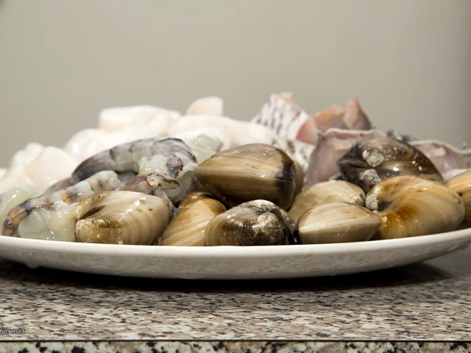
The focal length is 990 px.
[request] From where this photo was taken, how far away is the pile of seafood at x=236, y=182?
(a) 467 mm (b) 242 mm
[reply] a
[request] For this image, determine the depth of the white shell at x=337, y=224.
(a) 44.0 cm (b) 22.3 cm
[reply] a
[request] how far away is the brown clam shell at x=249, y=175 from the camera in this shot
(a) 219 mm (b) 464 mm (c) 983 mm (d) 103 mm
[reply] b
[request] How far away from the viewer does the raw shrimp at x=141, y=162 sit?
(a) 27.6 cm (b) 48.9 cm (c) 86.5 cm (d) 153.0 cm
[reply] b
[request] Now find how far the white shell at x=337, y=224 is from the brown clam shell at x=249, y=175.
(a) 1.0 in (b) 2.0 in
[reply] b
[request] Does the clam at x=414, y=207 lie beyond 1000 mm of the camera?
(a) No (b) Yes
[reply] a
